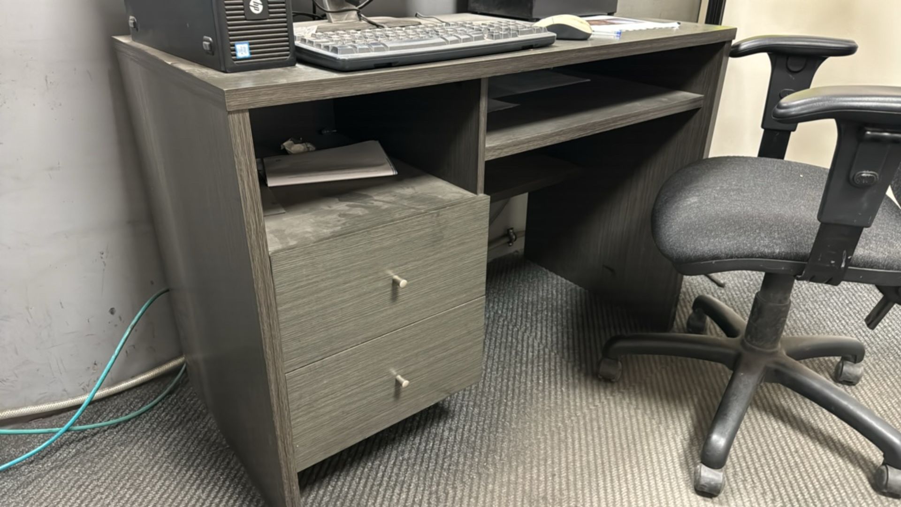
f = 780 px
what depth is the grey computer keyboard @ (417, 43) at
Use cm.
About 117.1 cm.
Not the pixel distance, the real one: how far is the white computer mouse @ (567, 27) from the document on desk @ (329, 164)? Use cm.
About 50.3 cm.
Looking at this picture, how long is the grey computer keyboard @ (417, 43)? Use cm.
About 39.4 cm.
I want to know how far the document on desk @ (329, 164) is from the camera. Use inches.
About 54.8 in.
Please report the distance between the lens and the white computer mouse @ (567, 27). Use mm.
About 1429 mm.
